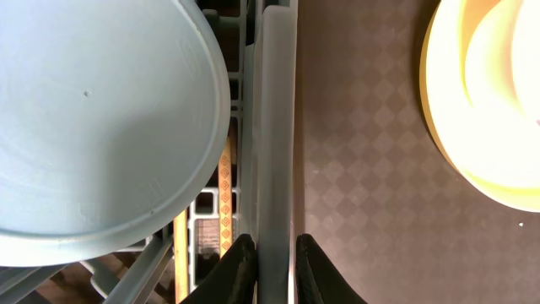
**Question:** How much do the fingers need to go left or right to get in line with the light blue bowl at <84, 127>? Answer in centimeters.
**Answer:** left by 5.2 cm

